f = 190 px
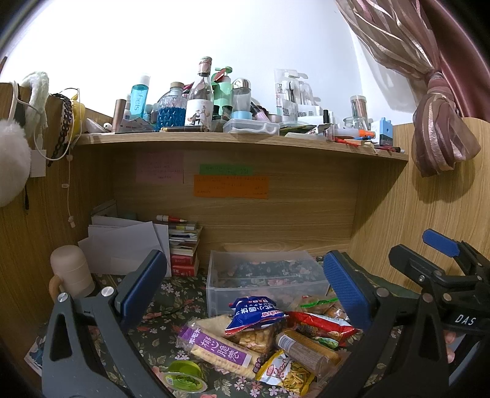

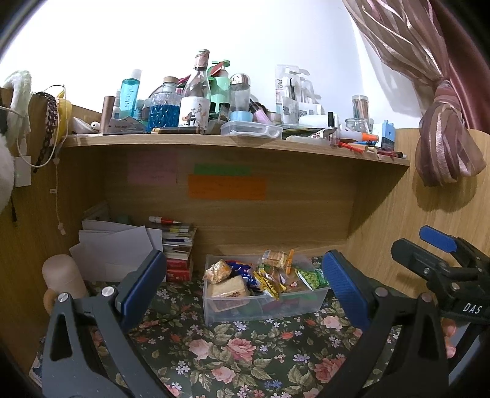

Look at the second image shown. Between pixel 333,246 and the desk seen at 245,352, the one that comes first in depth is the desk seen at 245,352.
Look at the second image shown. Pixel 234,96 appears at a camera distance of three hundred fifty-one millimetres.
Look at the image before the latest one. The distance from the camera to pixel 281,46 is four hundred sixty-seven millimetres.
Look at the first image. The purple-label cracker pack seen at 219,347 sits one hundred ninety-one millimetres from the camera.
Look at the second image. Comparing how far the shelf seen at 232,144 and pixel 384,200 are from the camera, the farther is pixel 384,200.
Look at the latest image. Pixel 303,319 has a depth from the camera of three hundred twenty millimetres.
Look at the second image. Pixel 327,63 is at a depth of four hundred sixty-four millimetres.
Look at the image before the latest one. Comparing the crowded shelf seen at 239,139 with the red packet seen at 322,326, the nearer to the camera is the red packet.
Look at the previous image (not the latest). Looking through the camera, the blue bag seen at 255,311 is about two hundred forty-two millimetres away.
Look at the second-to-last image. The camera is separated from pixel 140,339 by two hundred one millimetres.
